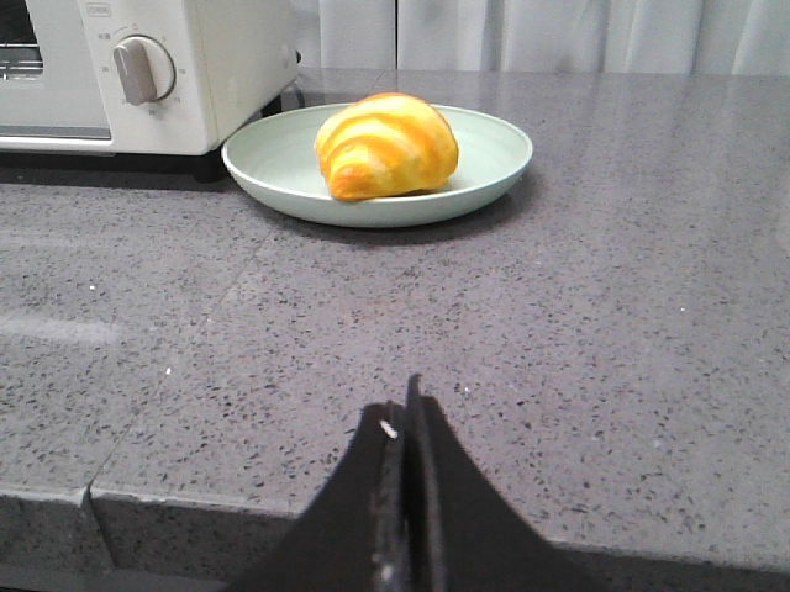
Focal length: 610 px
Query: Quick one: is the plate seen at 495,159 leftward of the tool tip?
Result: no
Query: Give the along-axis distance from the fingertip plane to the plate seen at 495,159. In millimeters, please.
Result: 313
